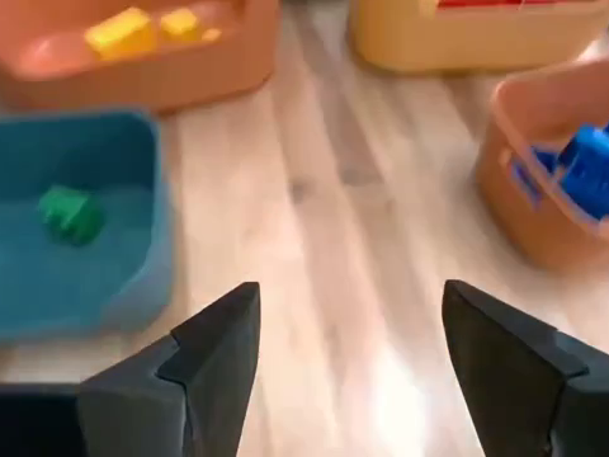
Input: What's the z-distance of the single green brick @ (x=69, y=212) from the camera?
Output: 11.6 inches
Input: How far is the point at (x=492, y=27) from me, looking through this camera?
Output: 14.7 inches
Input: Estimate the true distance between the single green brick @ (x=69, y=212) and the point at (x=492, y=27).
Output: 15.3 inches
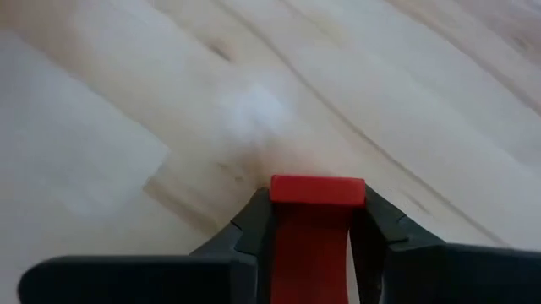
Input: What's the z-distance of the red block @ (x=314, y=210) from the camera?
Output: 3.8 inches
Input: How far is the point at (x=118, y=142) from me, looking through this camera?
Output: 4.5 inches
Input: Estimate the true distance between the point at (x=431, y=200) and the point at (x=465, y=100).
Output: 1.9 inches
